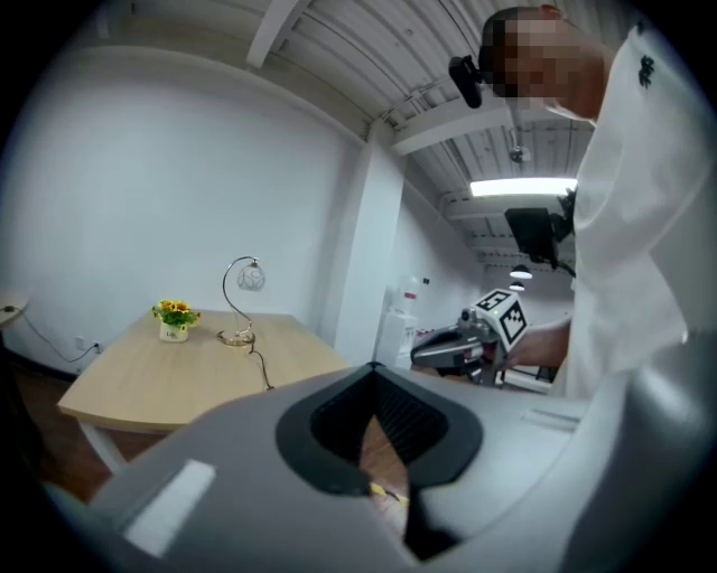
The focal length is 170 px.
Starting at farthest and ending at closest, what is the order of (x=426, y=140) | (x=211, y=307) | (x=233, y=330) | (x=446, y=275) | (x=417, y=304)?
(x=446, y=275) > (x=417, y=304) > (x=426, y=140) > (x=211, y=307) > (x=233, y=330)

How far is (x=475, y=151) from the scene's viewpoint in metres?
1.446

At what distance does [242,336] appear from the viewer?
2.186 feet

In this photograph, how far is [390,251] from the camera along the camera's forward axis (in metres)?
1.601

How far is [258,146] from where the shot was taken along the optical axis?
2.955 ft

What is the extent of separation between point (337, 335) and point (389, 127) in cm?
211.3

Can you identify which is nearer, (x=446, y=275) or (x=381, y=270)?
(x=381, y=270)

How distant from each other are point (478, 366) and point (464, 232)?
422.5cm

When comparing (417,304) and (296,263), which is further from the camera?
(417,304)

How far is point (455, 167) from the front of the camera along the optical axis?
1.823m

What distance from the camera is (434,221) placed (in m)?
2.575

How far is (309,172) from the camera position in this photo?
1194 millimetres

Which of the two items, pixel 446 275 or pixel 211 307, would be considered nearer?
pixel 211 307

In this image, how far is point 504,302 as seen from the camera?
20.3cm

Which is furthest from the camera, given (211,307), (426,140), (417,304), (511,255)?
(511,255)

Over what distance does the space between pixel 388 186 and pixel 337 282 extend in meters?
1.031

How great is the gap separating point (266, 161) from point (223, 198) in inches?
15.93

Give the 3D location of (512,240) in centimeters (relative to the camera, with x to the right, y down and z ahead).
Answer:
(355.1, -101.3, 312.6)

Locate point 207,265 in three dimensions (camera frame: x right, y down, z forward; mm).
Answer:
(-978, -111, 859)

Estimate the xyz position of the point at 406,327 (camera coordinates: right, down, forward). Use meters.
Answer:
(0.447, 0.443, 1.625)

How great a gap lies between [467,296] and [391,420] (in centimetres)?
512.0

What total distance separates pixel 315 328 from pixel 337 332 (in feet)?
0.809

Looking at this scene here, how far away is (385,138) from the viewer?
138.1 cm
